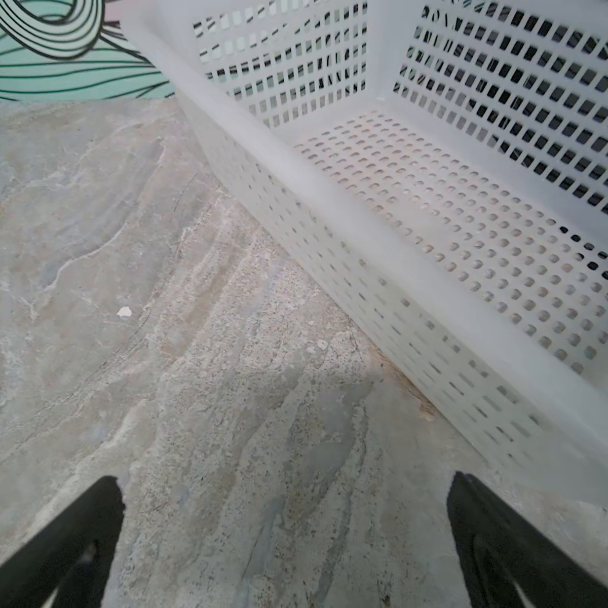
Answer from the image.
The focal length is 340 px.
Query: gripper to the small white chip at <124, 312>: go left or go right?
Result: Easy: left.
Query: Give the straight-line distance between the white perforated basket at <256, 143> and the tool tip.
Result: About 12.1 centimetres straight-line.
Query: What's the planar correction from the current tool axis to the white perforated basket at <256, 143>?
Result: You'd move 0.8 centimetres to the left and 7.9 centimetres up.
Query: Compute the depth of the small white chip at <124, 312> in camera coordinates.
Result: Roughly 20.9 centimetres.
